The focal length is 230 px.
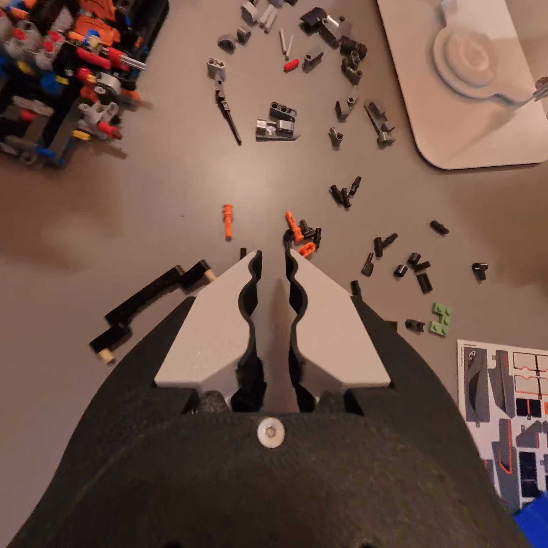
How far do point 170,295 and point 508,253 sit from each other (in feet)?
0.977

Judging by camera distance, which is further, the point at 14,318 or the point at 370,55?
the point at 370,55

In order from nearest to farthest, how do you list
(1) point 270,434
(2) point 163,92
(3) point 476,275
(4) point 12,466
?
(1) point 270,434, (4) point 12,466, (2) point 163,92, (3) point 476,275

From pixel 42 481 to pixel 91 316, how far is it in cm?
9.4

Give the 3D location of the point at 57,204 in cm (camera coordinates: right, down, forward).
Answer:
(-14.8, -4.8, 15.7)

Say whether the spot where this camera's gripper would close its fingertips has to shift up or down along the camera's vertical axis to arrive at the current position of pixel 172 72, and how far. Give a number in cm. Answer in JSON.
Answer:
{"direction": "up", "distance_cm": 14.9}

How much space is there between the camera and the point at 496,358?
0.194 metres

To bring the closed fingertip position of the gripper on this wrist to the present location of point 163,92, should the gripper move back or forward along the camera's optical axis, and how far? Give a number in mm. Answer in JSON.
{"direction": "forward", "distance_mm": 31}

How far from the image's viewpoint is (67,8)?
154mm

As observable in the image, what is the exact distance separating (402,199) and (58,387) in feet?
0.943

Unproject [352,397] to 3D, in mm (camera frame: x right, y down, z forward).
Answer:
(21, 33, 61)

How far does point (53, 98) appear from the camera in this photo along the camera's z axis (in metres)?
0.158

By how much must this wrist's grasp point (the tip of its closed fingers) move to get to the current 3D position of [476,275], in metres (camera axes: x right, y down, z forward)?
(0.180, 0.016, 0.052)

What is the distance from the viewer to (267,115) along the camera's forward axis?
19.6 cm

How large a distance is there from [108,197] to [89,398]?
13.3cm

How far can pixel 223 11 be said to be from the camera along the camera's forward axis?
20.5 centimetres

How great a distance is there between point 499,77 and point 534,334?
26.1 centimetres

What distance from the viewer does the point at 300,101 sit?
0.668 ft

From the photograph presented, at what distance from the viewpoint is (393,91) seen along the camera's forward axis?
0.223 metres

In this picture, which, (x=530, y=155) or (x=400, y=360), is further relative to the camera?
(x=530, y=155)

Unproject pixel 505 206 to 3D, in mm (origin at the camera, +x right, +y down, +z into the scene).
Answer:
(224, -66, 223)

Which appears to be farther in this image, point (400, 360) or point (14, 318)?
point (14, 318)

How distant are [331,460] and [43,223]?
0.689ft

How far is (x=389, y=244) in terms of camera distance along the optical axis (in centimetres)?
19.1

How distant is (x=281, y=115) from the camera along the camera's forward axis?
193mm

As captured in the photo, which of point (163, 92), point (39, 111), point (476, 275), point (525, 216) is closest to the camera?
point (39, 111)

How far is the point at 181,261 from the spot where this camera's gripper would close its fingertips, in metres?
0.068
